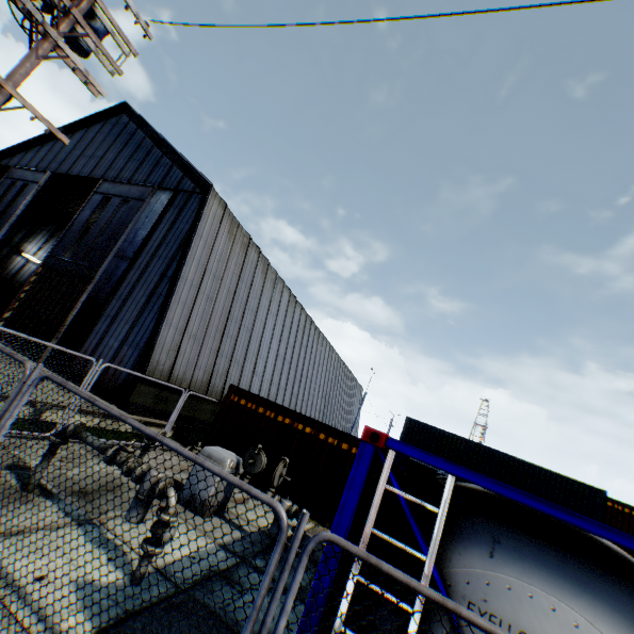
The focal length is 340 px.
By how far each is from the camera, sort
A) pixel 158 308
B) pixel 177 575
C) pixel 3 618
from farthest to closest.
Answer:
1. pixel 158 308
2. pixel 177 575
3. pixel 3 618

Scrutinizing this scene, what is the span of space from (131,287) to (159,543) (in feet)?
45.4

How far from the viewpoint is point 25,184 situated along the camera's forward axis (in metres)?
24.0

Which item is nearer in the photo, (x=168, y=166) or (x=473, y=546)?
(x=473, y=546)

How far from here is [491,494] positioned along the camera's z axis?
2.94 metres

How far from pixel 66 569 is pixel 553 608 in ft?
17.6

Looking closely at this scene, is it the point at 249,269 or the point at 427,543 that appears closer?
the point at 427,543

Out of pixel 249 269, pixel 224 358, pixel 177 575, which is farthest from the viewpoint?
pixel 249 269

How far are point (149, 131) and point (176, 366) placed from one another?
52.0ft

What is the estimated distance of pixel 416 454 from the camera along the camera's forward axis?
2979mm

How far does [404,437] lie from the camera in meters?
25.5

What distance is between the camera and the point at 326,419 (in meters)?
38.1

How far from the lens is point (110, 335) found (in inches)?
601

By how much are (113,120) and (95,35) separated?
20.5 m

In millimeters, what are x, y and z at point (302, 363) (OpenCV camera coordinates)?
(-1356, 4126, 30311)

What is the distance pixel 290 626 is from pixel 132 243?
56.8ft

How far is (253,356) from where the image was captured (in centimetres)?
2179

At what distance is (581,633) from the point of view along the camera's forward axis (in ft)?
7.75

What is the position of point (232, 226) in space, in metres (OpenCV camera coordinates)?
(-4.72, -5.07, 18.86)

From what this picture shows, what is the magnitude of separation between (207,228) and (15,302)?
11.3 m

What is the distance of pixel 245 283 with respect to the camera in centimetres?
2047

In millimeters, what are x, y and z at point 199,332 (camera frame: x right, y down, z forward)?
(-5753, 765, 16602)

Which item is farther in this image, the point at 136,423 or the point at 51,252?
the point at 51,252
